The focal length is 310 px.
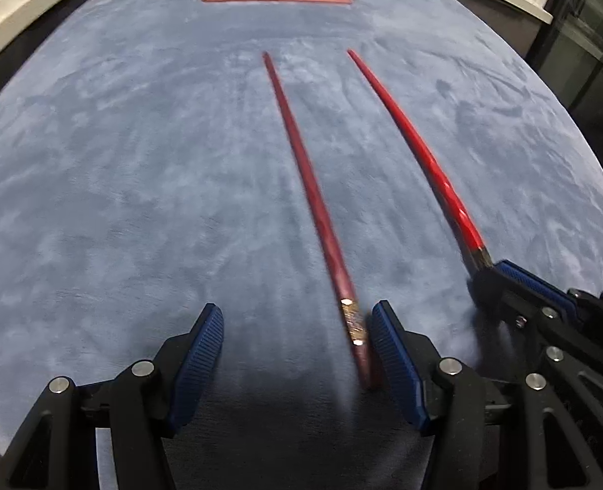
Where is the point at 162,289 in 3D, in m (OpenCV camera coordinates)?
(-0.062, 0.021, 0.128)

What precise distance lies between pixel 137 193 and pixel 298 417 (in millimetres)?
135

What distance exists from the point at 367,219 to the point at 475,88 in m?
0.206

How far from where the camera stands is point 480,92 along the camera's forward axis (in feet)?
0.759

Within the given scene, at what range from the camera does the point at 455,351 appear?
0.416ft

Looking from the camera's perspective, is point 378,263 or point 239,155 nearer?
point 378,263

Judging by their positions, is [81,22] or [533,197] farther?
[81,22]

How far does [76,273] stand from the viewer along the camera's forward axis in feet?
0.408

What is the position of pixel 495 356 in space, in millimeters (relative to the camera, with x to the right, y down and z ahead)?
(98, 58, 126)

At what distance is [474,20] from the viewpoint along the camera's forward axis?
35.7 cm

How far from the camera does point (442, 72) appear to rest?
236 millimetres

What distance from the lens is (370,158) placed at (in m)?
0.173

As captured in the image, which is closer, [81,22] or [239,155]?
[239,155]

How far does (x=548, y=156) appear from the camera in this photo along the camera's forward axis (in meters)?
0.205

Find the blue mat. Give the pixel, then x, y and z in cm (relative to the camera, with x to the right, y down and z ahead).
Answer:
(93, 200), at (-11.5, -2.3, 14.2)

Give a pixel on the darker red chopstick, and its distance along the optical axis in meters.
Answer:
(317, 204), 0.154 meters

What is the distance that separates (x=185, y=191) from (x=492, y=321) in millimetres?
174

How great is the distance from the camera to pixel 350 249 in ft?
0.477

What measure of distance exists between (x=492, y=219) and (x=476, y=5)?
0.914 meters
